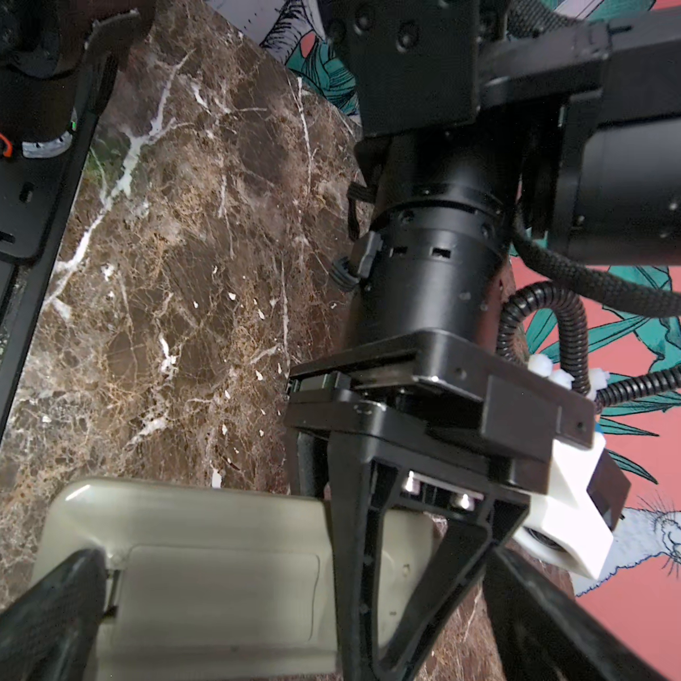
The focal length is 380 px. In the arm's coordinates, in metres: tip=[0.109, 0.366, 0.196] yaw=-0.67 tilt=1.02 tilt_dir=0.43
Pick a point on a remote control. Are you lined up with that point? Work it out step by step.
Remote control: at (164, 518)
Spot straight below the gripper: (246, 565)
Error right in the picture ≈ -0.024 m
Error up in the picture ≈ 0.012 m
Picture right, in the arm's axes = (cos(yaw), sin(yaw)) = (cos(-0.67), sin(-0.67)) = (0.784, -0.621)
Picture up, in the arm's axes = (-sin(yaw), cos(yaw)) = (0.621, 0.784)
Move = error right × picture right + error up × picture up = -0.024 × (0.784, -0.621) + 0.012 × (0.621, 0.784) = (-0.011, 0.024) m
New position = tip + move = (0.109, 0.366) + (-0.011, 0.024) = (0.098, 0.390) m
Distance to move = √((-0.011)² + 0.024²) = 0.026 m
Lined up (within 0.02 m)? 0.026 ≥ 0.02, so no
